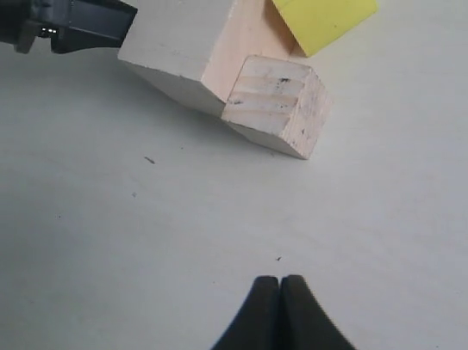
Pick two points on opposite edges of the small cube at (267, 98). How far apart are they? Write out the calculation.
Actual size ≈ 6.8 cm
Edge pixels: (234, 85), (324, 121)
Size in pixels = √((324 − 234)² + (121 − 85)²) = 97 px
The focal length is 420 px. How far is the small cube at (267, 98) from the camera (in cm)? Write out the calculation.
Depth = focal length × actual size / size in pixels = 420 × 6.8 / 97 = 29.4 cm
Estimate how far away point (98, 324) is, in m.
0.351
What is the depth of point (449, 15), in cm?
29.3
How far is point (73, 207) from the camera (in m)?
0.396
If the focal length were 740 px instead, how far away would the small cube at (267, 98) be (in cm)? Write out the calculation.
Depth = focal length × actual size / size in pixels = 740 × 6.8 / 97 = 51.9 cm
